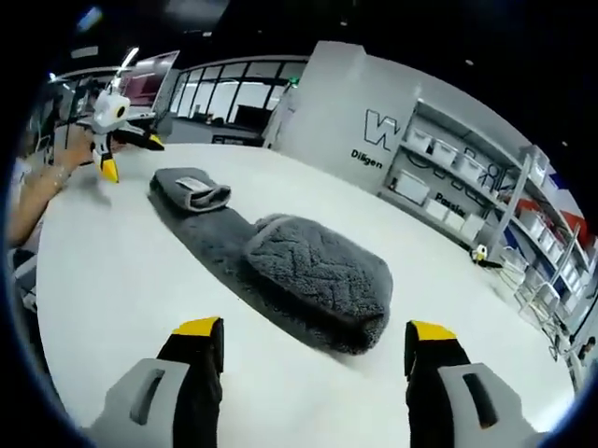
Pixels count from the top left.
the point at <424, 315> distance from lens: 0.26 m
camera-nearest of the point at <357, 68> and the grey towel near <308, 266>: the grey towel near <308, 266>
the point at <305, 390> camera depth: 0.12 m
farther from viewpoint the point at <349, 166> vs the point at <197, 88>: the point at <197, 88>
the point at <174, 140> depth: 2.10 m
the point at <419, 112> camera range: 1.85 m
